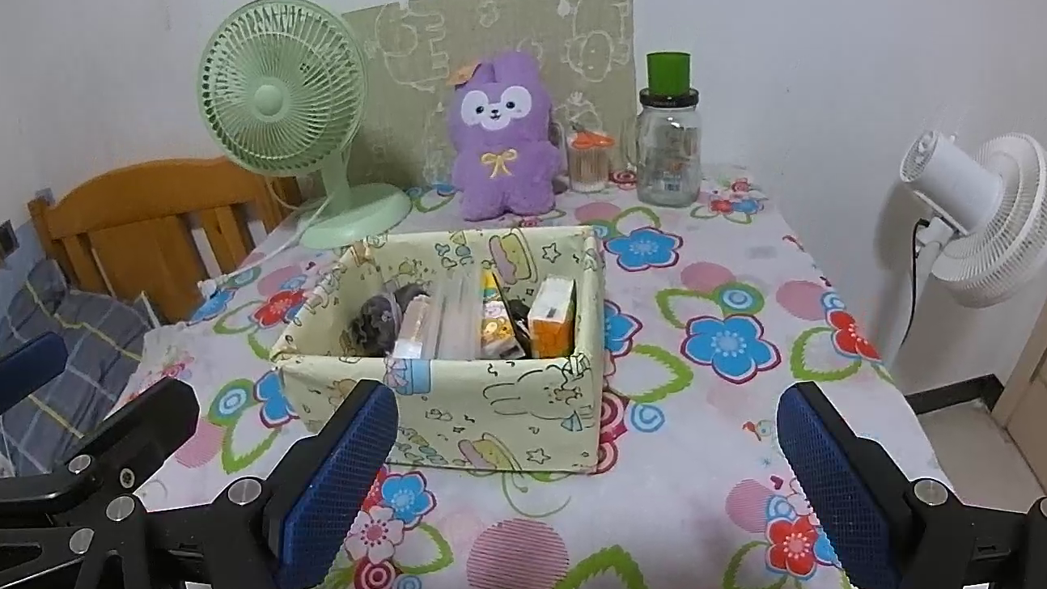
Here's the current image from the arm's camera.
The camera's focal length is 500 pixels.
If a divider were set up midway between the purple plush toy and the white fan, which compartment would the purple plush toy end up in, from the camera's view: right or left? Format: JSON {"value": "left"}
Would the white fan appear on the left or right if this photo were shown unmirrored? Format: JSON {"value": "right"}
